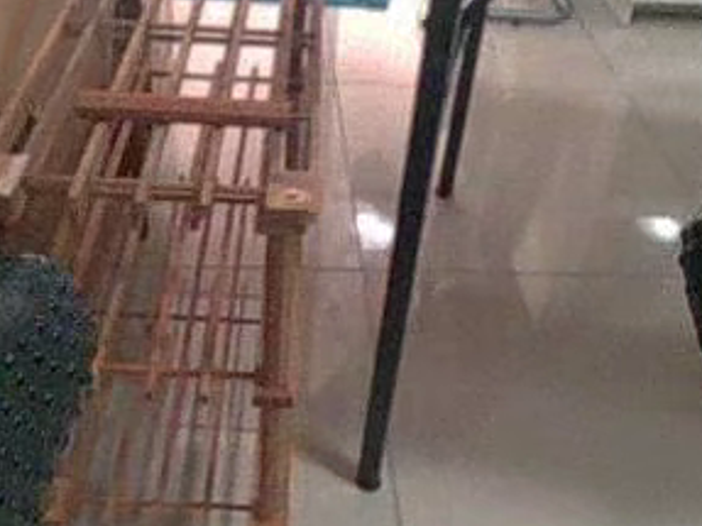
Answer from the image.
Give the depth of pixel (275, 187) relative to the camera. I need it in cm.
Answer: 65.3
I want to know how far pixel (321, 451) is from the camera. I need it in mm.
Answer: 1009
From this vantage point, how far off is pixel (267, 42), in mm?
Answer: 844
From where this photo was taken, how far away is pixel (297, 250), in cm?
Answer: 67.3
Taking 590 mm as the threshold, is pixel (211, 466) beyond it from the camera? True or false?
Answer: true
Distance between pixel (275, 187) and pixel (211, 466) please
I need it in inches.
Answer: 16.4
